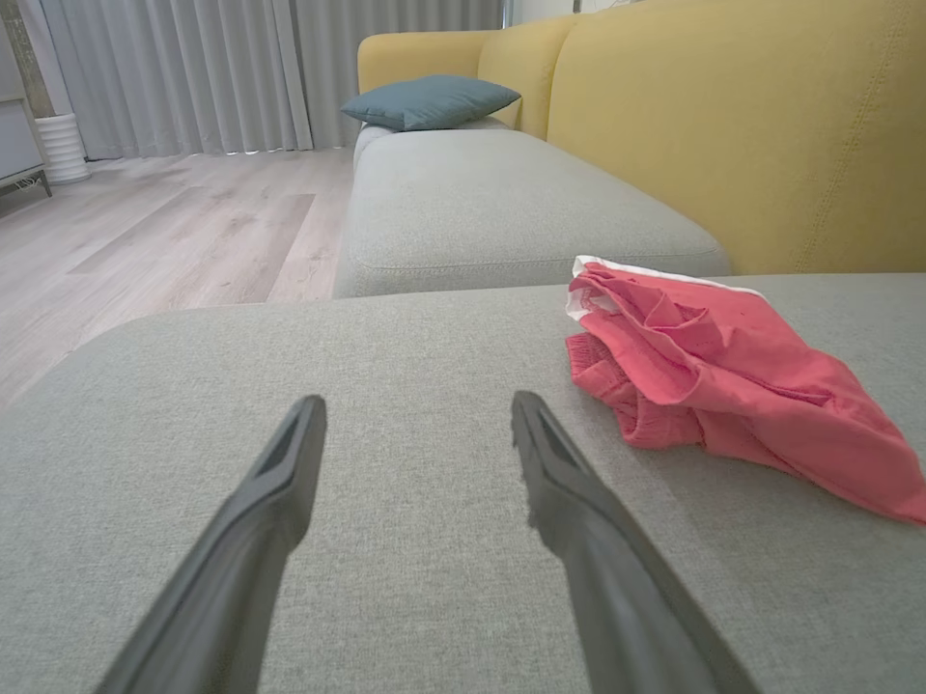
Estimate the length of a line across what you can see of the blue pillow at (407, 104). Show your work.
Actual size ≈ 65.9 cm
Edge pixels: (341, 109), (520, 96)
Size in the image = √((520 − 341)² + (109 − 96)²) = 179 px
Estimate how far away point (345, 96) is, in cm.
333.7
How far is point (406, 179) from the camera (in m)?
0.91
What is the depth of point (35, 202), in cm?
239.9
